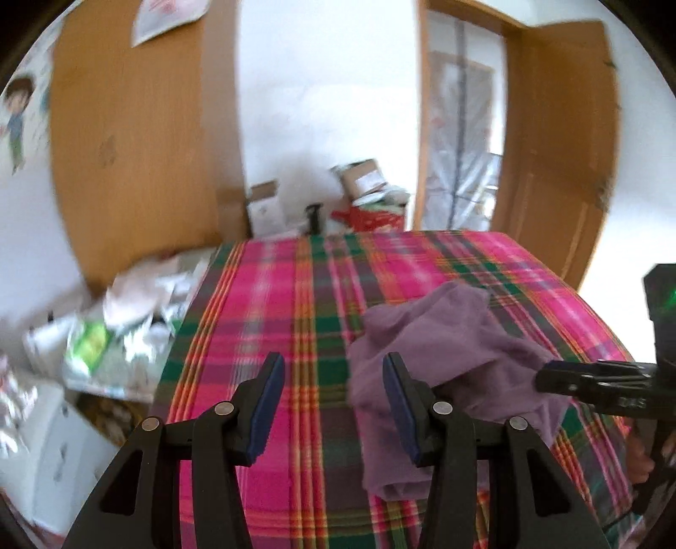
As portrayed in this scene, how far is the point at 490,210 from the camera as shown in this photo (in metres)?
1.830

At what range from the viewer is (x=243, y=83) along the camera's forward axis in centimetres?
95.1

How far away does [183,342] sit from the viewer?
0.319 m

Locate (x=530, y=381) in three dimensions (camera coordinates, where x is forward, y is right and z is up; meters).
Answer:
(0.160, 0.157, -0.075)

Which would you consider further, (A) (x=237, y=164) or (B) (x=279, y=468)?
(A) (x=237, y=164)

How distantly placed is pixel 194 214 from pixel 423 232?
0.741 m

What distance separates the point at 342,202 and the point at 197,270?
101.0 cm

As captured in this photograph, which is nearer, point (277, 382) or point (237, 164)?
point (277, 382)

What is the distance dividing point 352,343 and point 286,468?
0.549ft

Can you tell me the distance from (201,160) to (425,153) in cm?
116.6

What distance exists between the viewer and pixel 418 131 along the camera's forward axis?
1.200 meters

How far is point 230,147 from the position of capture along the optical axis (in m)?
0.954

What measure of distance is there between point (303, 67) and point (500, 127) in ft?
4.944

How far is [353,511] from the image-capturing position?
16.0 cm

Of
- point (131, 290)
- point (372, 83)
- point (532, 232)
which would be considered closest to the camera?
point (131, 290)

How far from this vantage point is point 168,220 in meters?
0.774

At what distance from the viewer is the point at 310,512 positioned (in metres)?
0.159

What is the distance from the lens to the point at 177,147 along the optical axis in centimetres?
64.2

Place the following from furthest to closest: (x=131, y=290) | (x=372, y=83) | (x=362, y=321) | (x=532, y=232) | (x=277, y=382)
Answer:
(x=532, y=232) > (x=372, y=83) > (x=131, y=290) > (x=362, y=321) > (x=277, y=382)

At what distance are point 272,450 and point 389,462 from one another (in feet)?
0.373

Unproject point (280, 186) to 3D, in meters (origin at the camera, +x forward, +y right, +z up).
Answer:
(1.317, -0.307, 0.568)

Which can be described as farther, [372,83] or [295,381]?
[372,83]

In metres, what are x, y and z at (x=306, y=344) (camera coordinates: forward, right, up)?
(0.322, -0.038, -0.068)
